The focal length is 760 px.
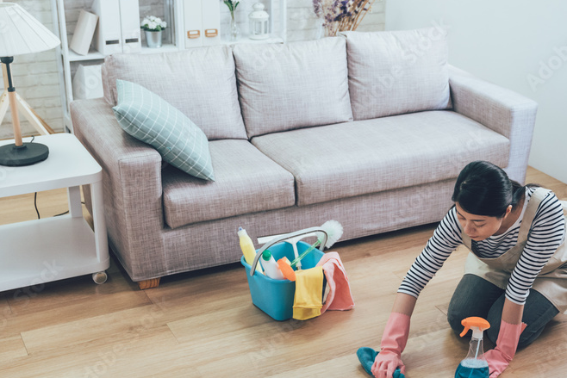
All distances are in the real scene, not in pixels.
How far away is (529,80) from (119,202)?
8.01 ft

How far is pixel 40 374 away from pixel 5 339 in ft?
0.87

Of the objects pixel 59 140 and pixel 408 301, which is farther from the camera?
pixel 59 140

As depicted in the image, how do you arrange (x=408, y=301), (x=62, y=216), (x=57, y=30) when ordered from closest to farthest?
(x=408, y=301) → (x=62, y=216) → (x=57, y=30)

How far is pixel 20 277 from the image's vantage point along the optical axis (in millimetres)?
2916

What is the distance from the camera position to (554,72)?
396 centimetres

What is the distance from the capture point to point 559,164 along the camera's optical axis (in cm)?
402

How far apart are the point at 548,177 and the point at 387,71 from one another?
3.84 feet

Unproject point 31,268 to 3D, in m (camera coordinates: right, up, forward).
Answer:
(-0.96, -0.30, 2.97)

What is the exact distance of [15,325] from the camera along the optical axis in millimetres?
2797

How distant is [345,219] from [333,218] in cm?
6

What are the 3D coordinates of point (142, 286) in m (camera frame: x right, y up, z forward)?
(-0.55, -0.38, 3.02)

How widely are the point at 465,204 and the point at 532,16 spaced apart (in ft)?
7.73

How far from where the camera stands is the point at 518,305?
238cm

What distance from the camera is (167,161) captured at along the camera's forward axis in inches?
115

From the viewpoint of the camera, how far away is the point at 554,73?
3.97 m

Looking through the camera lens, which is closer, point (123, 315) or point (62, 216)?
point (123, 315)

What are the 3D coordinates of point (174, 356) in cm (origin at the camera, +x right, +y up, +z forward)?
(-37, -57, 260)

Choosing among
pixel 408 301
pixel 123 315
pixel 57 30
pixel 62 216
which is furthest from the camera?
pixel 57 30

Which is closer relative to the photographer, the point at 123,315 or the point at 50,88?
the point at 123,315

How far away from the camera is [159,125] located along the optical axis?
9.41ft

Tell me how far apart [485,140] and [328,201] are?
2.67 feet

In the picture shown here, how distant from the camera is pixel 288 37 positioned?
212 inches
